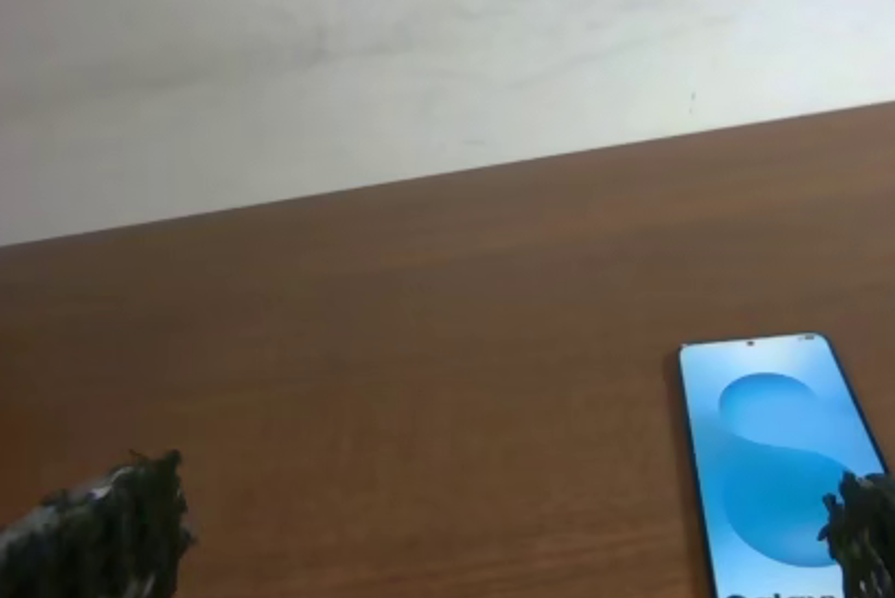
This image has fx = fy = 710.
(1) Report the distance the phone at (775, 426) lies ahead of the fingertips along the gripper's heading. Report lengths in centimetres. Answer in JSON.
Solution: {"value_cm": 17.9}
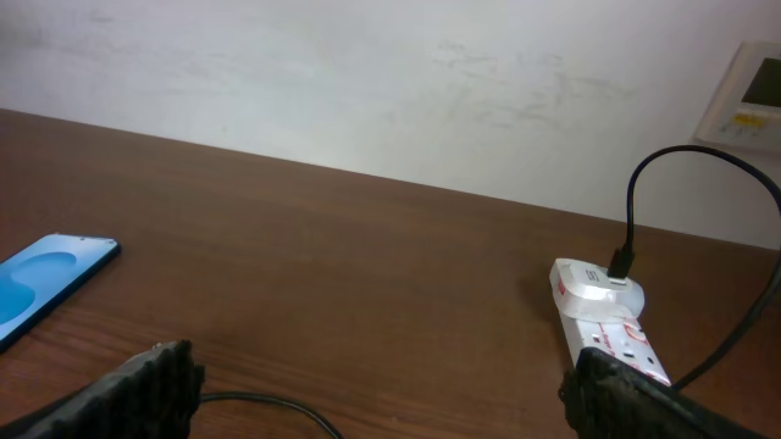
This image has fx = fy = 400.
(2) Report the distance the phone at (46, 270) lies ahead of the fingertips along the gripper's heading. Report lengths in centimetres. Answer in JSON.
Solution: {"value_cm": 21.8}
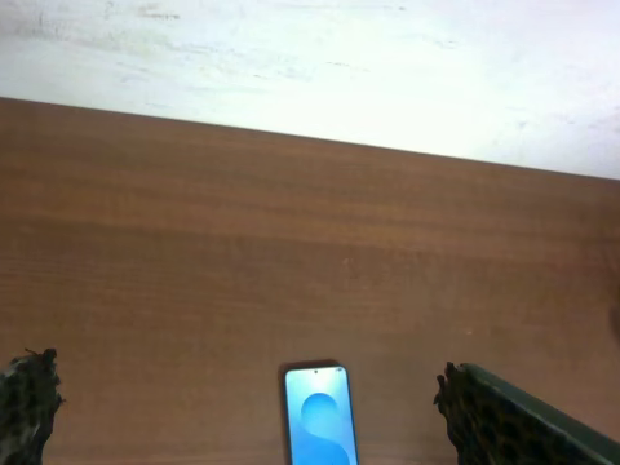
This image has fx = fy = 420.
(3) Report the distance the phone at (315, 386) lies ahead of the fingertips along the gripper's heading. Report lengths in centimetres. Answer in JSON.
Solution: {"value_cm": 27.7}
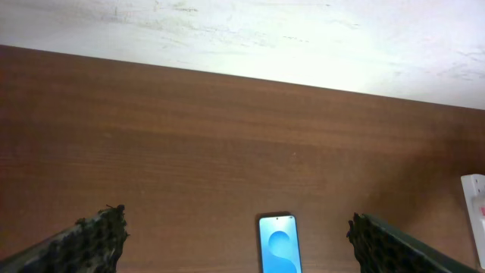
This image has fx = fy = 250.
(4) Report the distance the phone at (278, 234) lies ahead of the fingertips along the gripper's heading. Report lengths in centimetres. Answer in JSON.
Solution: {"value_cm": 26.8}
